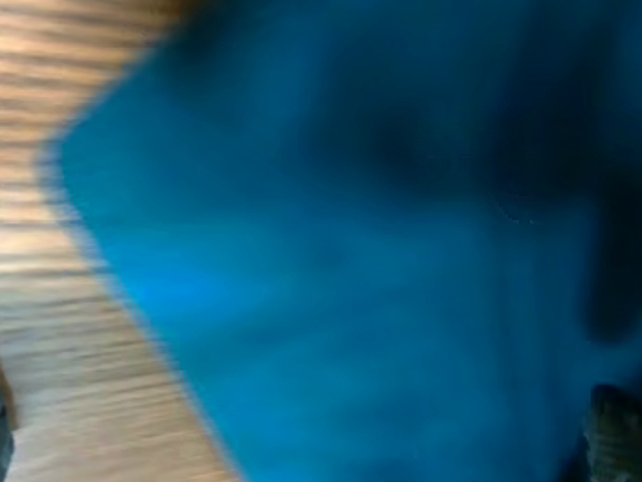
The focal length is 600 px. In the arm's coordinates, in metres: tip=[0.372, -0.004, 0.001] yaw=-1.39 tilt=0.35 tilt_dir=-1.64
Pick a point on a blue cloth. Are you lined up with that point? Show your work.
Blue cloth: at (474, 180)
Spot straight below the gripper: (264, 345)
Offset right in the image ≈ 0.039 m
Offset up in the image ≈ 0.028 m
Image right, in the arm's axes = (cos(yaw), sin(yaw)) = (cos(-1.39), sin(-1.39)) = (0.180, -0.984)
Image up, in the arm's axes = (-sin(yaw), cos(yaw)) = (0.984, 0.180)
Move = offset right × image right + offset up × image up = 0.039 × (0.180, -0.984) + 0.028 × (0.984, 0.180) = (0.035, -0.033) m
Goal = tip + move = (0.372, -0.004) + (0.035, -0.033) = (0.407, -0.037) m
Distance to move = √(0.035² + (-0.033)²) = 0.048 m
Lined up (within 0.02 m)? 0.048 ≥ 0.02, so no
